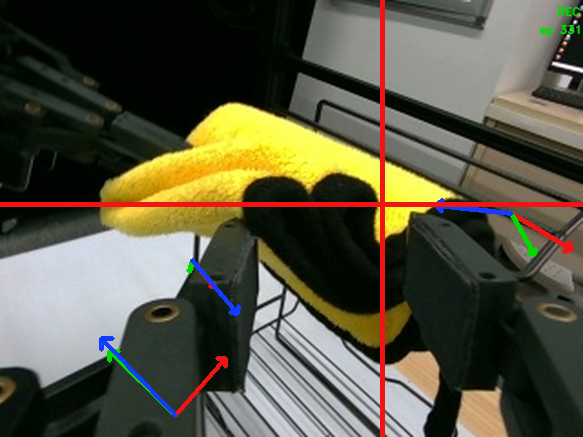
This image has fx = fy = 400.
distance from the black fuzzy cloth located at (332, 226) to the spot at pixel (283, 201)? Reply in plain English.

Straight-line distance, the black fuzzy cloth located at (332, 226) to the spot at pixel (283, 201): 20 millimeters.

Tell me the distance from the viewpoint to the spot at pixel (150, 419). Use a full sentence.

From the viewpoint of this photo, the spot at pixel (150, 419) is 46 millimeters away.

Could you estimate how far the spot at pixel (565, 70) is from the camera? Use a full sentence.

Along the camera's viewing axis, the spot at pixel (565, 70) is 1389 millimeters out.

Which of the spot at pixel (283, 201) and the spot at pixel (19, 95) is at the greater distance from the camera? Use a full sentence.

Between the spot at pixel (283, 201) and the spot at pixel (19, 95), the greater distance from the camera belongs to the spot at pixel (19, 95).

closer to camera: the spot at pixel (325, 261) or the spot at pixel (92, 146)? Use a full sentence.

In this photo, of the spot at pixel (325, 261) and the spot at pixel (92, 146), the one closer to the camera is the spot at pixel (325, 261).

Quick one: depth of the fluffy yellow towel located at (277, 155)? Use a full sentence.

The fluffy yellow towel located at (277, 155) lies at roughly 161 millimeters from the camera.

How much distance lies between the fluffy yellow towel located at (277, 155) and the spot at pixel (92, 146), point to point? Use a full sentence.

The segment joining the fluffy yellow towel located at (277, 155) and the spot at pixel (92, 146) has a length of 83 millimeters.

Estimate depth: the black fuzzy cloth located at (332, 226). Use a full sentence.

The camera is separated from the black fuzzy cloth located at (332, 226) by 141 millimeters.

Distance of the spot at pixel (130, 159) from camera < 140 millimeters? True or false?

False

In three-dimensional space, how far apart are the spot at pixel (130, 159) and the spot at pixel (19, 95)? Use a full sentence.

Going straight from the spot at pixel (130, 159) to the spot at pixel (19, 95) covers 48 millimeters.

